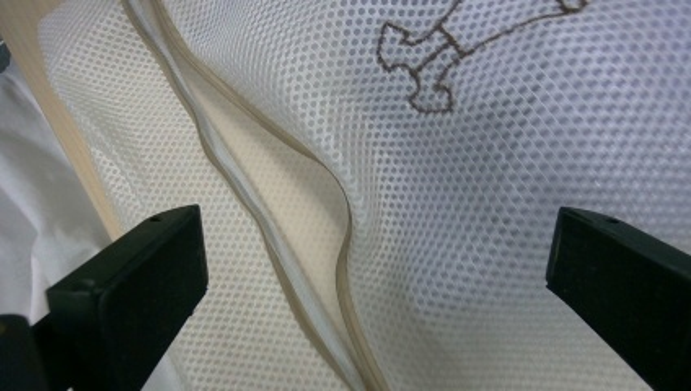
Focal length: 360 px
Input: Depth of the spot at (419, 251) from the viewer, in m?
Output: Depth: 0.156 m.
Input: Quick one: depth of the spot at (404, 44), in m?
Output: Around 0.150 m.
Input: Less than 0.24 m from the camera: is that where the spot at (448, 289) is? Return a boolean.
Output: true
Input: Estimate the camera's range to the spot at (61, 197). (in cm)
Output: It's roughly 21.6 cm from the lens.
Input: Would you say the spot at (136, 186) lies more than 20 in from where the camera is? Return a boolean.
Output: false
